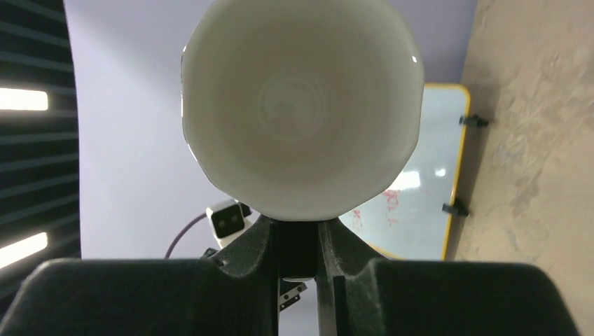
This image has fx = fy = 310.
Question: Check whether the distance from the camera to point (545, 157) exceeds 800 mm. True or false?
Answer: false

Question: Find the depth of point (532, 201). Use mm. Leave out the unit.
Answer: 356

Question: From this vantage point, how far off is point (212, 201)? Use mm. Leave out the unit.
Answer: 780

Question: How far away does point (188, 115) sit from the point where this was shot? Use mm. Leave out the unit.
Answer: 97

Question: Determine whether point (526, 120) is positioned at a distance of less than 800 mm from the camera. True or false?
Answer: true

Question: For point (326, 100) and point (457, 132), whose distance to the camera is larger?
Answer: point (457, 132)

